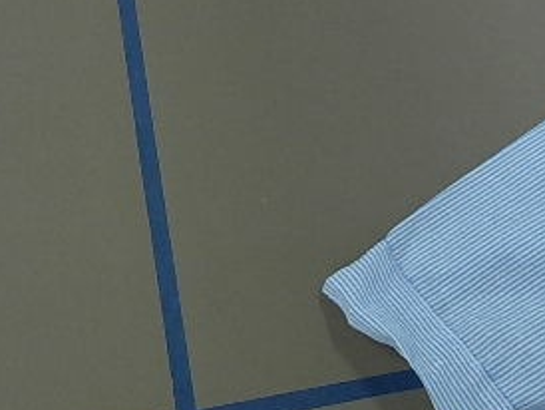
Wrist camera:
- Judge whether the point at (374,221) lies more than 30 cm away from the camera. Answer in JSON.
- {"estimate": true}
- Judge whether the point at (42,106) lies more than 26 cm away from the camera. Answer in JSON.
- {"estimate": true}
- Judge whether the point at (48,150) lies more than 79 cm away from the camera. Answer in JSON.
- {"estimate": false}
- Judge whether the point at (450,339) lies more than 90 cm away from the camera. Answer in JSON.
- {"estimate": false}
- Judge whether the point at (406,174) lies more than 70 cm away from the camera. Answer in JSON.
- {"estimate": false}
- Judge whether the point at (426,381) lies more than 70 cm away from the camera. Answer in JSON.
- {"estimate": false}
